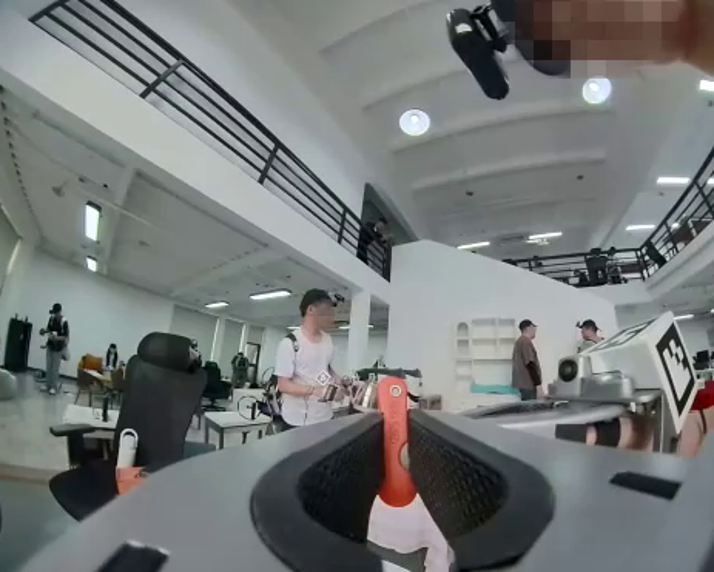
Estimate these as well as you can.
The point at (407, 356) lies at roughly twelve feet from the camera.
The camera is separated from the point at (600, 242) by seventeen feet.
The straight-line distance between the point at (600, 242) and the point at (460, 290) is twenty-two feet.
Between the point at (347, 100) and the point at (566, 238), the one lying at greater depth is the point at (566, 238).
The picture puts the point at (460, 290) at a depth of twelve feet.
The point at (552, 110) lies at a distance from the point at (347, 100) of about thirteen feet.
